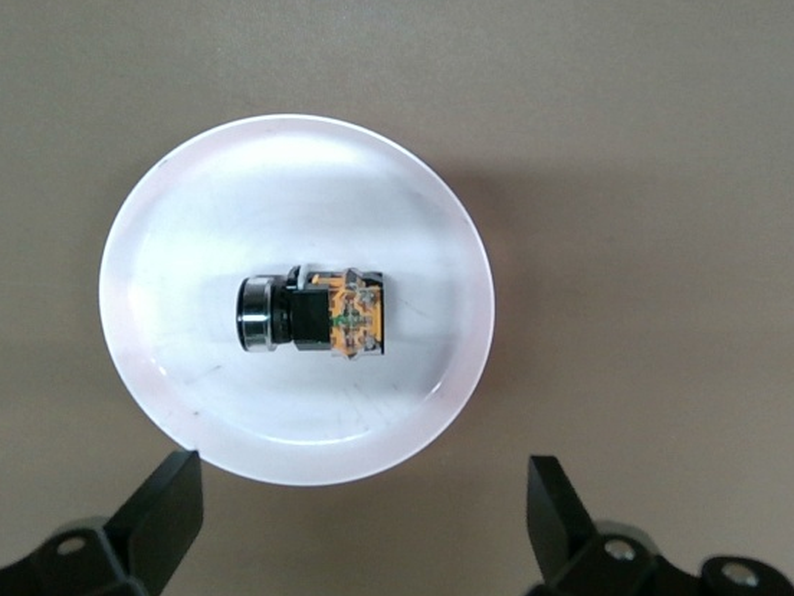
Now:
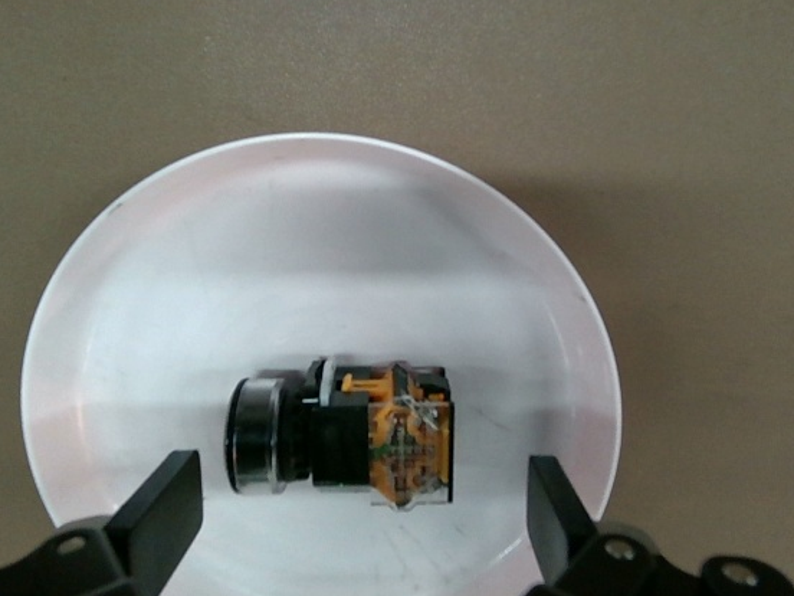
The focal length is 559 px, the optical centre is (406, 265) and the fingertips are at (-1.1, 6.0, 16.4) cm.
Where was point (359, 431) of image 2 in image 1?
[323, 307]
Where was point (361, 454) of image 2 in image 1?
[324, 322]
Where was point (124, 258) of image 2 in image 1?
[163, 200]
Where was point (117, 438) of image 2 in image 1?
[160, 323]
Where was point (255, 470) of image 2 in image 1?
[257, 334]
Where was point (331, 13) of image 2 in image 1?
[302, 33]
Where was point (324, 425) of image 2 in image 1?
[300, 302]
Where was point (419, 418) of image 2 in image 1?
[361, 298]
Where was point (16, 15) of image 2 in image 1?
[79, 30]
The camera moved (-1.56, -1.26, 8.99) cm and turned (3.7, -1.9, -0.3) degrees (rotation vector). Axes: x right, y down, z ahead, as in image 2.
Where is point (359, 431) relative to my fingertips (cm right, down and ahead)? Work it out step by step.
In image 1: (323, 307)
Lens distortion: small
With the camera's turn undone = (323, 307) rotated by (-3.7, 1.9, 0.3) degrees = (341, 343)
Shift in y = 343 - 431 = -88 px
Pixels from centre = 343 - 265 = 78 px
Depth = (focal length · move down - pixels from centre · move ahead) / shift = (559 · (-1.26) - 78 · 8.99) / (-88) = (-704.34 - 701.22) / (-88) = -1405.56 / (-88) = 16.0 cm
Right of the camera = (x - centre x) · depth / focal length = (359 - 406) · 16.0 / 559 = -1.3 cm
Down from the camera = (y - centre y) · depth / focal length = (431 - 265) · 16.0 / 559 = 4.8 cm
From the fingertips = (right, down, depth) - fingertips = (-1.3, 4.8, 16.0) - (-1.1, 6.0, 16.4) = (-0.2, -1.2, -0.4) cm
Would closing now pinch that exact spot? maybe
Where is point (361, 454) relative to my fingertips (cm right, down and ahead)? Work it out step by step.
In image 1: (324, 322)
Lens distortion: small
With the camera's turn undone = (324, 322) rotated by (-3.7, 1.9, 0.3) degrees = (342, 358)
Shift in y = 358 - 454 = -96 px
Pixels from centre = 358 - 265 = 93 px
Depth = (focal length · move down - pixels from centre · move ahead) / shift = (559 · (-1.26) - 93 · 8.99) / (-96) = (-704.34 - 836.07) / (-96) = -1540.41 / (-96) = 16.0 cm
Right of the camera = (x - centre x) · depth / focal length = (361 - 406) · 16.0 / 559 = -1.3 cm
Down from the camera = (y - centre y) · depth / focal length = (454 - 265) · 16.0 / 559 = 5.4 cm
From the fingertips = (right, down, depth) - fingertips = (-1.3, 5.4, 16.0) - (-1.1, 6.0, 16.4) = (-0.2, -0.6, -0.4) cm
Would closing now pinch that exact spot? yes
